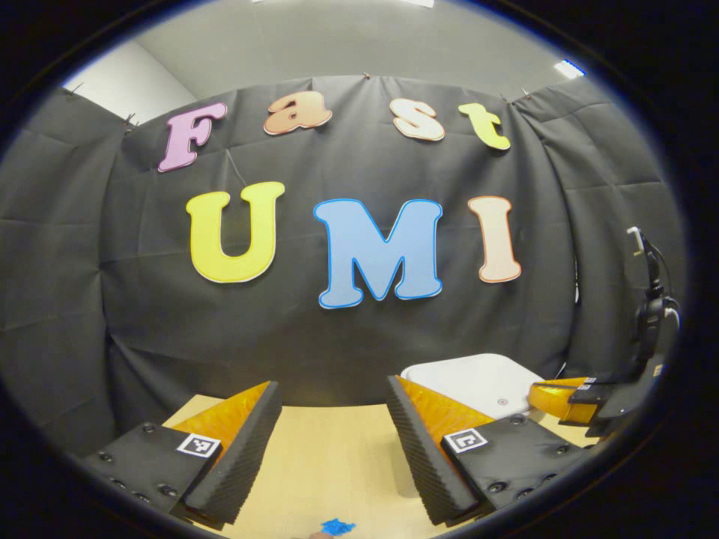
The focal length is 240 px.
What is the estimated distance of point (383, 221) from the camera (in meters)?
0.651

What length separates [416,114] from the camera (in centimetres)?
66.8

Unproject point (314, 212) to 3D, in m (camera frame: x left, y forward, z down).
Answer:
(0.116, 0.613, -0.174)

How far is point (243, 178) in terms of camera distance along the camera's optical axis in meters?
0.590

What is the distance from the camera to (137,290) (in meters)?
0.485

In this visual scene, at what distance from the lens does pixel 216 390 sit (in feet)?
1.762

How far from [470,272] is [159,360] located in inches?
39.85

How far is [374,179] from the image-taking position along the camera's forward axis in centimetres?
65.2

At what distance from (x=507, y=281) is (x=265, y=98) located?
1116 mm

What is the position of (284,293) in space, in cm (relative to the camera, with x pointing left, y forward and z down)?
(18.9, 58.6, 6.8)

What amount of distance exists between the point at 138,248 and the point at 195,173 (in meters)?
0.325

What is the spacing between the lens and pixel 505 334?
719 millimetres

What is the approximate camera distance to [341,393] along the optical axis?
1.991 ft

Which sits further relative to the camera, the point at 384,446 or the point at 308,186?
the point at 308,186

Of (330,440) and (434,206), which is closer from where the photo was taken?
(330,440)

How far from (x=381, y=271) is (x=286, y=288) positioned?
249 mm

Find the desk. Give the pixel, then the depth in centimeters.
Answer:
[329, 457], 38.5 centimeters
